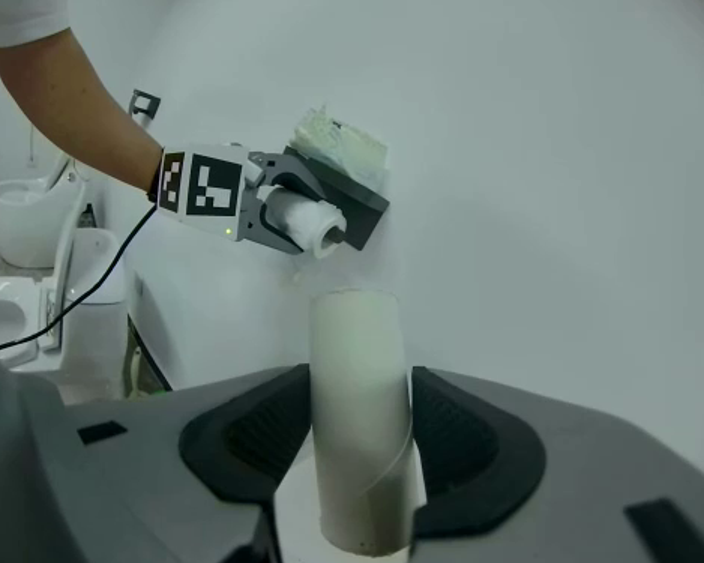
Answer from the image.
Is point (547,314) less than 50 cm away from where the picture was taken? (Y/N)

Y.

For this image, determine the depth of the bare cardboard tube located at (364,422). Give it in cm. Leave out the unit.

10.2

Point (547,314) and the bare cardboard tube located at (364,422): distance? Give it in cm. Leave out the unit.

33.1

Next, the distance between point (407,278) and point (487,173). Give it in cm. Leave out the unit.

20.2

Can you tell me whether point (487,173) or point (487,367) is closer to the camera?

point (487,173)

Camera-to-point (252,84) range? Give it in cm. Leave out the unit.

41.8

